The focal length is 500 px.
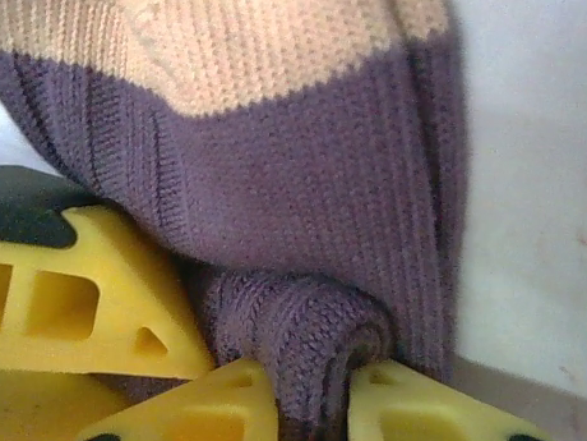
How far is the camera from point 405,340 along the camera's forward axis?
8.2 cm

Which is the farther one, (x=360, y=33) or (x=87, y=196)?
(x=87, y=196)

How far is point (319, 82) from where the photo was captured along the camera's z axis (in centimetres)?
6.5

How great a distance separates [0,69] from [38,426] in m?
0.064

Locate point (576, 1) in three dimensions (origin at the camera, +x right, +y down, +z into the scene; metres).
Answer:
(0.030, -0.023, 0.051)

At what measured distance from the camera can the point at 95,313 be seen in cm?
8.9

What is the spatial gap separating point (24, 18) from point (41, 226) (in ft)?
0.113

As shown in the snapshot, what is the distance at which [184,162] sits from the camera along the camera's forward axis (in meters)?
0.081

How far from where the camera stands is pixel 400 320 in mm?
80

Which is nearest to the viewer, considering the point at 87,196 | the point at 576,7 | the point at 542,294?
the point at 576,7

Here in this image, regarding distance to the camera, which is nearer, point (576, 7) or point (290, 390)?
point (576, 7)

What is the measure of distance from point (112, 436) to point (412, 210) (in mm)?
50

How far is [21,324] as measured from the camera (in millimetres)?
79

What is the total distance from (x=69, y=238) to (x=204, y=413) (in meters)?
0.034

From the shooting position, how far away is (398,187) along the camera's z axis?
0.228 feet

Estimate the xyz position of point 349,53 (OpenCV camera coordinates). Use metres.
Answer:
(0.007, -0.021, 0.062)

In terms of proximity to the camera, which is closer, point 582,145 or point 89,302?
point 582,145

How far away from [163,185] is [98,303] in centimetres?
2.2

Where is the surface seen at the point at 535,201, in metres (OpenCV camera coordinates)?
(0.032, -0.003, 0.065)

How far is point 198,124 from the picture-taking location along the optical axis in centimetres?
7.4

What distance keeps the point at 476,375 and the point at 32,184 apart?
0.087 m

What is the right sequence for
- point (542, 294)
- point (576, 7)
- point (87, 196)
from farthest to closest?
point (87, 196) → point (542, 294) → point (576, 7)

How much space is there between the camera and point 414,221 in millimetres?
72
